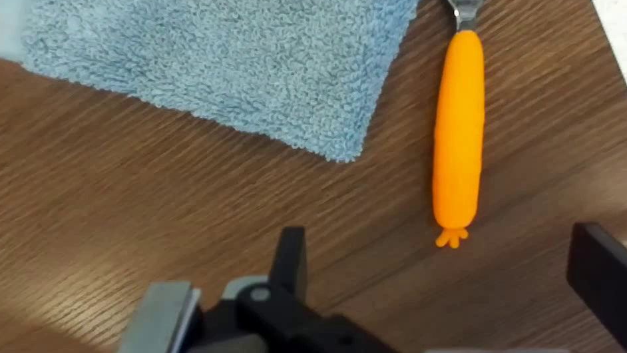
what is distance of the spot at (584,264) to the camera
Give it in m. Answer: The camera is separated from the spot at (584,264) by 0.142 metres.
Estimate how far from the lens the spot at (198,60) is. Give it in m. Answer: Relative to the camera, the spot at (198,60) sits at a depth of 0.193 metres.
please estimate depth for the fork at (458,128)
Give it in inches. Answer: The camera sees the fork at (458,128) at a depth of 8.1 inches.
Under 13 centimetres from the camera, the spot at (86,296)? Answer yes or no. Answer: no
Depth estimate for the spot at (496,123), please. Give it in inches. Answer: The spot at (496,123) has a depth from the camera of 8.7 inches.
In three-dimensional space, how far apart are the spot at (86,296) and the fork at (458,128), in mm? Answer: From the spot at (86,296) to the fork at (458,128) it is 205 millimetres.
